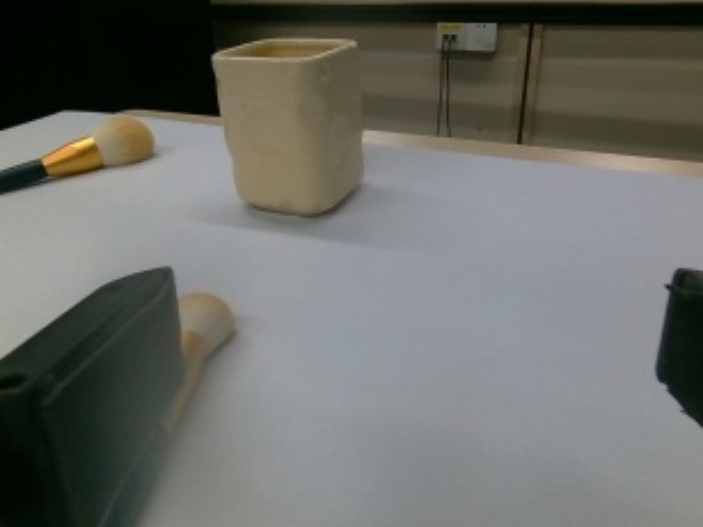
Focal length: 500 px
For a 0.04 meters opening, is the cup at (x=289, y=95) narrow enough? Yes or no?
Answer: no
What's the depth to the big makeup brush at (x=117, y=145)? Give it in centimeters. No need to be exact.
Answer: 45 centimeters
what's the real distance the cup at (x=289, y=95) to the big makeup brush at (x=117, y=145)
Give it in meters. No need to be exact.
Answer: 0.23 meters
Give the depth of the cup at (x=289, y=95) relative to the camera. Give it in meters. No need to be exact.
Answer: 0.31 meters
